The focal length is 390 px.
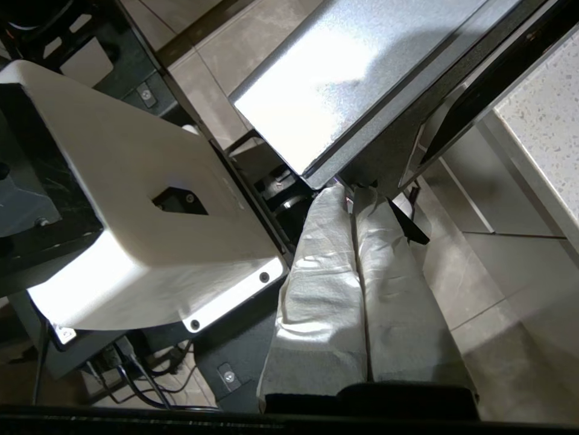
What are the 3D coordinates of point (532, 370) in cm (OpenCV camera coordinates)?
(64.6, 40.6, 98.9)

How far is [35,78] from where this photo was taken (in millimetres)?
208

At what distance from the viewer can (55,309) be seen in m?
0.194

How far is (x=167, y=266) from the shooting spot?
0.208 metres

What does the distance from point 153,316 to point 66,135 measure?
0.500 feet

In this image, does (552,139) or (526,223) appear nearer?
(552,139)

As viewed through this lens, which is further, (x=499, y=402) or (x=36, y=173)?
(x=499, y=402)

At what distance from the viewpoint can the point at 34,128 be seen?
0.189m

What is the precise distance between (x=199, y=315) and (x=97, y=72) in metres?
0.302

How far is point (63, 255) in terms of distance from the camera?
0.572ft

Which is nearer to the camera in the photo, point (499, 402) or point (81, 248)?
point (81, 248)

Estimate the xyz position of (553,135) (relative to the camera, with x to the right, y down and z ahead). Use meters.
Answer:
(0.223, -0.069, 0.313)

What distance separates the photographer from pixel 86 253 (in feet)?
0.604

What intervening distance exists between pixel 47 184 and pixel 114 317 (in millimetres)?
92

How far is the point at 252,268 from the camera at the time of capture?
366 mm

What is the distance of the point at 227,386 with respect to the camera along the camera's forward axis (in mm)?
412

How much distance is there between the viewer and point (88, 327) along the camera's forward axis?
0.223m

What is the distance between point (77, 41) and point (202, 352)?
371 mm

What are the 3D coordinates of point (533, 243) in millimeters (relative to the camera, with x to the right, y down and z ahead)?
(314, 34, 480)

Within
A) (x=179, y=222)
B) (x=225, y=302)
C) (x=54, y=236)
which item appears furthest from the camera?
(x=225, y=302)

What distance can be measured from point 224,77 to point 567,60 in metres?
1.012

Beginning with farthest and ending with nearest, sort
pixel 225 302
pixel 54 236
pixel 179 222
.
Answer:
pixel 225 302 → pixel 179 222 → pixel 54 236

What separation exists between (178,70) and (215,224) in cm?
107.9
